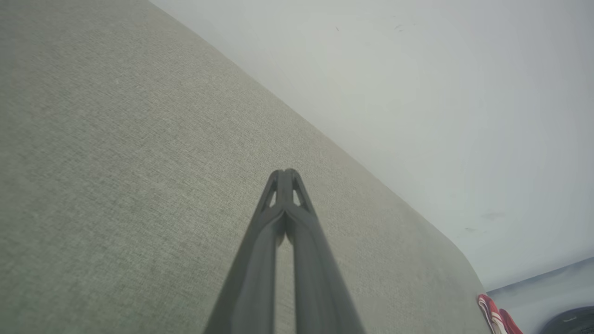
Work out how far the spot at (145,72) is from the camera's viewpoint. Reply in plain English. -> The photo places the spot at (145,72) at a depth of 0.251m.
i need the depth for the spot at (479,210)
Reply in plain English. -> The spot at (479,210) lies at roughly 0.796m from the camera.
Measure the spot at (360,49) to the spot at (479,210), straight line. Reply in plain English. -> The Euclidean distance from the spot at (360,49) to the spot at (479,210) measures 0.713m.
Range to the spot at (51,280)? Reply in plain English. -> The spot at (51,280) appears at a camera distance of 0.120m.
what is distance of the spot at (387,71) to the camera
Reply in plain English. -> In this image, the depth of the spot at (387,71) is roughly 0.574m.
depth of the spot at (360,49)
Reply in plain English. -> The spot at (360,49) lies at roughly 0.553m from the camera.
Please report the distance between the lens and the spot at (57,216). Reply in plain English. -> From where the picture was taken, the spot at (57,216) is about 0.136m away.
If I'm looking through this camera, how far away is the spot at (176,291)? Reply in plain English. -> From where the picture was taken, the spot at (176,291) is about 0.155m away.
